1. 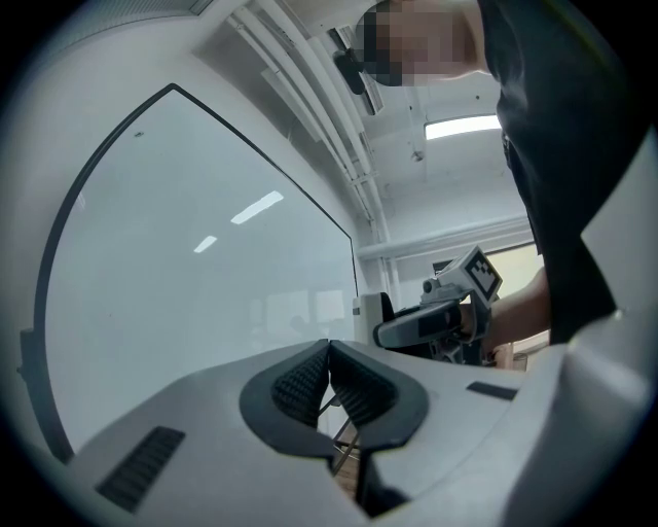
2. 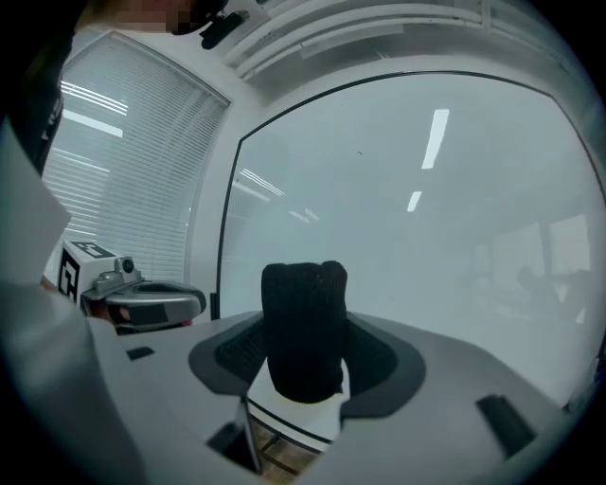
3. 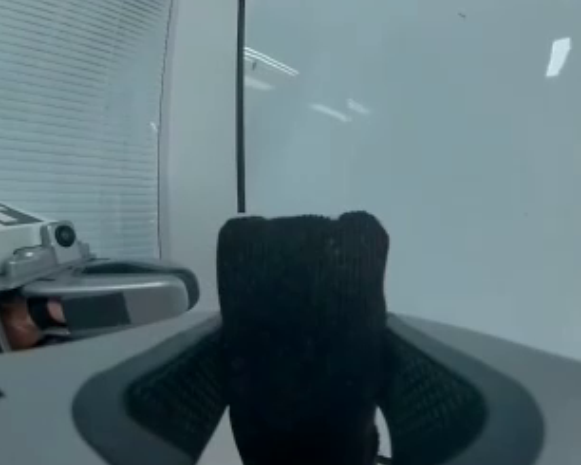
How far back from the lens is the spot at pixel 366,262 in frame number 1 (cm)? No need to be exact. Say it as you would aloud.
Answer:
two hundred eighty-eight centimetres
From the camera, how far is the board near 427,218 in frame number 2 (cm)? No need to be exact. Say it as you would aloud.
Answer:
seventeen centimetres
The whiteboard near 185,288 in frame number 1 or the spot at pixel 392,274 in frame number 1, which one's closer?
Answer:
the whiteboard near 185,288 in frame number 1
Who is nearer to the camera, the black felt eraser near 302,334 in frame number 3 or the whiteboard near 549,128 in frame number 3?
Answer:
the black felt eraser
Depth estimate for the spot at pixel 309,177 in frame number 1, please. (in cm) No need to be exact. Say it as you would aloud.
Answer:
one hundred fifty centimetres
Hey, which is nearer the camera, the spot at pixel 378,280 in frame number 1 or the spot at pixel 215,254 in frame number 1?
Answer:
the spot at pixel 215,254 in frame number 1
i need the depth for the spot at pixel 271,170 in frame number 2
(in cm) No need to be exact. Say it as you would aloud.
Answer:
thirty-five centimetres
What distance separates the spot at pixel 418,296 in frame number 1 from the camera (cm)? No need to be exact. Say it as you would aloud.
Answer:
two hundred thirty-five centimetres
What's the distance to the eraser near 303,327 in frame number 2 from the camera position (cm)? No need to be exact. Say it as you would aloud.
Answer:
eight centimetres
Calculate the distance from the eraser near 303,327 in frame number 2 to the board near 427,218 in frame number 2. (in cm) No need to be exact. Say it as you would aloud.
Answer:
twenty-two centimetres
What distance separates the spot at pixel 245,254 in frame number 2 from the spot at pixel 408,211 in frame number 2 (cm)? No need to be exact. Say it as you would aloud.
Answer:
thirty-six centimetres
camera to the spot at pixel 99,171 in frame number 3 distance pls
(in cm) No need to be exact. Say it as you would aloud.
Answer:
sixty-seven centimetres
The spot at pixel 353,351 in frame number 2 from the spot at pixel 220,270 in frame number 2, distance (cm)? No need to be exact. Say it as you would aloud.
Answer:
forty-five centimetres
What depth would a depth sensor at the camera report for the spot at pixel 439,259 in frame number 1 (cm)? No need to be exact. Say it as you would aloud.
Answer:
two hundred thirty-seven centimetres
